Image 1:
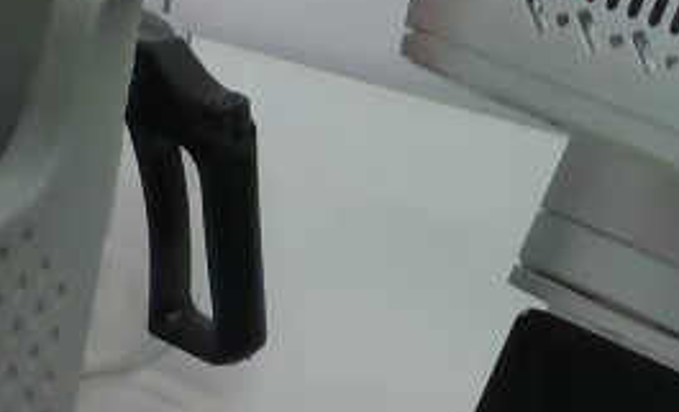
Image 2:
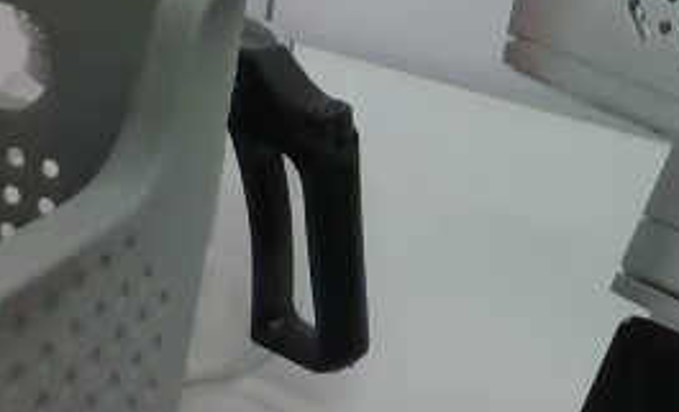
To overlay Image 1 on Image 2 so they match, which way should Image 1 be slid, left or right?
right
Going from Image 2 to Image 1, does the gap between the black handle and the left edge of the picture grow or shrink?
shrink
